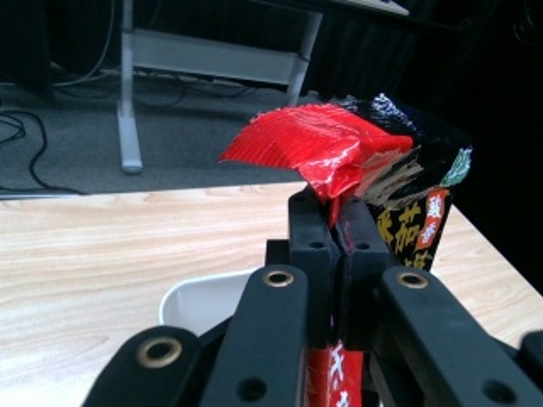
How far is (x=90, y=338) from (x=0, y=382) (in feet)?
0.199

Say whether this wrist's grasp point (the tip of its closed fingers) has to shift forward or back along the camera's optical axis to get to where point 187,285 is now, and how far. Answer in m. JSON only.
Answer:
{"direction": "forward", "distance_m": 0.145}

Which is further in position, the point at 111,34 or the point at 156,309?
the point at 111,34

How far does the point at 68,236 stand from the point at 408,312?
0.380 metres

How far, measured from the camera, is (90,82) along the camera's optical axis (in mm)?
1815

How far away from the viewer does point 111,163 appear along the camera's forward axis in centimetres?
144.2

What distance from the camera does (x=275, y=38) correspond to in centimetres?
179.7

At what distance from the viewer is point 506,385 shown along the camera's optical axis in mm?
47

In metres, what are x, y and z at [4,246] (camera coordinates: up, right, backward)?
(-0.040, -0.244, -0.345)

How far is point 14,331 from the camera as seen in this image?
0.295 meters

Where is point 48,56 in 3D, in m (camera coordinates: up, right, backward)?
(0.520, -0.789, -1.331)

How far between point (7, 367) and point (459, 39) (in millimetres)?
1414

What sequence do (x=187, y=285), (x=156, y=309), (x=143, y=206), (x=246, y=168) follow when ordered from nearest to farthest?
1. (x=187, y=285)
2. (x=156, y=309)
3. (x=143, y=206)
4. (x=246, y=168)

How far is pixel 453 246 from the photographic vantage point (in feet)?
1.689

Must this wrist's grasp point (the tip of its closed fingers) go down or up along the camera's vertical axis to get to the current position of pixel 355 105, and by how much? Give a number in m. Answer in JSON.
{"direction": "up", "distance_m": 0.043}

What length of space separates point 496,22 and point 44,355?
140.1 cm

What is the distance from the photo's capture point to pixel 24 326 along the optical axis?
0.299 m

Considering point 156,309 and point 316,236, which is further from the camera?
point 156,309

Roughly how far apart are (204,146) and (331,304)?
1.651m

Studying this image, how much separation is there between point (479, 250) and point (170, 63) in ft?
4.791

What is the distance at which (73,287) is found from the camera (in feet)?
1.092

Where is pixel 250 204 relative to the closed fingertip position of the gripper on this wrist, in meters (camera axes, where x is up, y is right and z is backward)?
(0.006, -0.041, -0.360)

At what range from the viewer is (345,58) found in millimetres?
2264

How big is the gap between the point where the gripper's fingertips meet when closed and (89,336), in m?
0.272

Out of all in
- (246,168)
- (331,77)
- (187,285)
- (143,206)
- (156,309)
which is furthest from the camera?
(331,77)

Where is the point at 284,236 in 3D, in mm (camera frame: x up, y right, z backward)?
(-40, 16, -445)

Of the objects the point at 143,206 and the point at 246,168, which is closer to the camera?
the point at 143,206
